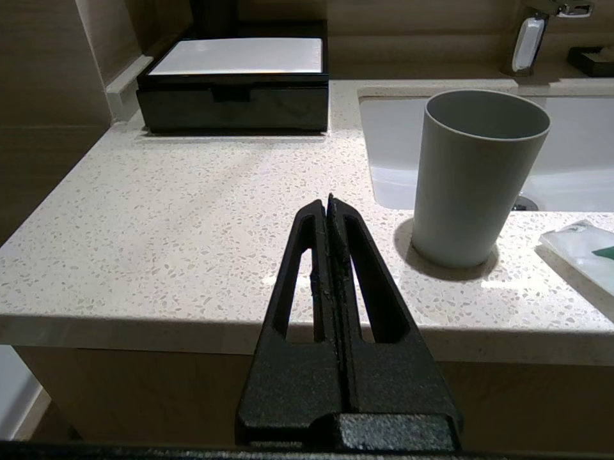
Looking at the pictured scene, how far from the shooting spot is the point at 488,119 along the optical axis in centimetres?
30.0

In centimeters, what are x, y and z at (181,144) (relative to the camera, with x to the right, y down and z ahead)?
(-14.4, -9.8, 47.4)

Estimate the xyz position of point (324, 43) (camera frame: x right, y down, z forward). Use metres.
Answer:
(0.023, -0.250, 0.564)

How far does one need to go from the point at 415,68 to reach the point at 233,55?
11.79 inches

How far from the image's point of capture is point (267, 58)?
0.499 meters

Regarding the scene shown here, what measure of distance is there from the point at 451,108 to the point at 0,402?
0.578 m

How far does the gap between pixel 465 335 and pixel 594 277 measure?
0.095m

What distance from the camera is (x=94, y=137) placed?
532 mm

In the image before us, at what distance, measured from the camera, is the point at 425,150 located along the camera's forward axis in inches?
10.87

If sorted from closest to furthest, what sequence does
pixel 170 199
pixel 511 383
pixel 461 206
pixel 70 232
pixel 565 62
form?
pixel 461 206 → pixel 511 383 → pixel 70 232 → pixel 170 199 → pixel 565 62

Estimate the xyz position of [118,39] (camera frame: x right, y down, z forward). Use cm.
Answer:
(-24.2, -24.4, 52.5)

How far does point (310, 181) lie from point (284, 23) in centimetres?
36.3

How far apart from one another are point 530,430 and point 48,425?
0.522m

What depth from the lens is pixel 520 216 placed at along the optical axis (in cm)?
36.3

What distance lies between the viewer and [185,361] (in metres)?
0.315

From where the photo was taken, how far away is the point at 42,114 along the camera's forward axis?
1.687 feet

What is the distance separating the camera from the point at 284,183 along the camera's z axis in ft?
1.338

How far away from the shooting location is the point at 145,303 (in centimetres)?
29.1

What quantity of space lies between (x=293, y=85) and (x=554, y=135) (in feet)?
1.399

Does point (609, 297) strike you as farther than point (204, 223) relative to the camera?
No

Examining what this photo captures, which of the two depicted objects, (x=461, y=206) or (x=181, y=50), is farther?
(x=181, y=50)

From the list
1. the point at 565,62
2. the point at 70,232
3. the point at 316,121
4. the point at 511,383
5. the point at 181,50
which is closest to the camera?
the point at 511,383

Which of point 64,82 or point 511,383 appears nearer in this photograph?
point 511,383
